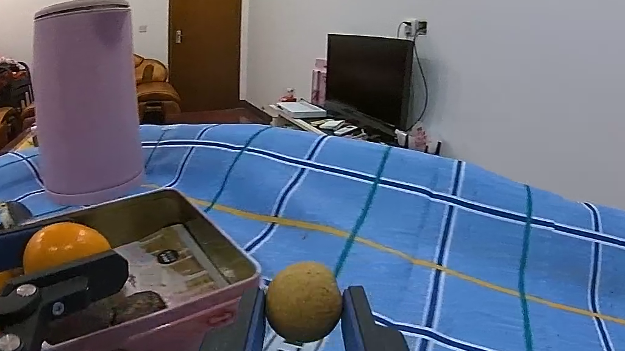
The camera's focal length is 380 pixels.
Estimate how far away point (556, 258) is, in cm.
27.7
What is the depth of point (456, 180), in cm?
34.7
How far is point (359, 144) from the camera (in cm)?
40.6
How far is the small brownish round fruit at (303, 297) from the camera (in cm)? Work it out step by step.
Actual size ≈ 2.6 cm
Edge pixels: (299, 262), (308, 342)
Apparent size = √((308 − 299)² + (342 − 262)²) = 81 px
Depth = focal length × actual size ÷ apparent size = 380 × 2.6 ÷ 81 = 12.2 cm
